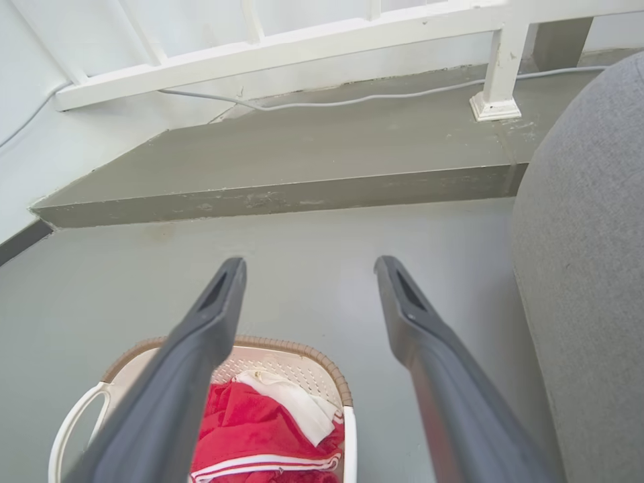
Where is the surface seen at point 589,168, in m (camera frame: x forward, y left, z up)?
(0.245, -0.194, 0.053)

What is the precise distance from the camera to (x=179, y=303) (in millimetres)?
567

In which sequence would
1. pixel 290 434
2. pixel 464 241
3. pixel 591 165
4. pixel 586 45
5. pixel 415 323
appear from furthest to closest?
pixel 586 45, pixel 464 241, pixel 290 434, pixel 591 165, pixel 415 323

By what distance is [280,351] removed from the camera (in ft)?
1.14

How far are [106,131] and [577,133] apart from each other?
0.87 meters

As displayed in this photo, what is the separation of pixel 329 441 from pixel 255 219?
0.42 m

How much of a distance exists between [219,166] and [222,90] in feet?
0.80

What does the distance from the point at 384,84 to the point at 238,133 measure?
1.151 feet

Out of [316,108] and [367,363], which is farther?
[316,108]

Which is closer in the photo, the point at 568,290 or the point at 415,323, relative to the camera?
the point at 415,323

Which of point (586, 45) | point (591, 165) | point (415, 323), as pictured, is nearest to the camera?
point (415, 323)

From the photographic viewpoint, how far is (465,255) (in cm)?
52.2

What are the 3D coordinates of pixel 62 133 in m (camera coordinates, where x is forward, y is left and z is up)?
(0.678, 0.575, 0.240)

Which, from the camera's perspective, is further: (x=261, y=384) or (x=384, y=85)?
(x=384, y=85)

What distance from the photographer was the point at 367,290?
1.684 feet

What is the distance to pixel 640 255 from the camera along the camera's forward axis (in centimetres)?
19.6

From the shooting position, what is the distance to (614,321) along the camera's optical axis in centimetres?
21.0

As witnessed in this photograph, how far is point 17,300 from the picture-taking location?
2.129 feet

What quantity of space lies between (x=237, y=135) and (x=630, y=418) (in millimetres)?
745

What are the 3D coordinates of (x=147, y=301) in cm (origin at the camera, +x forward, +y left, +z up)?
(58.3, 32.1, -11.1)

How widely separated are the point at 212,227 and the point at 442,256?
440 millimetres

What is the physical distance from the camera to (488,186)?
22.11 inches

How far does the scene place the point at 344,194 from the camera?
604mm
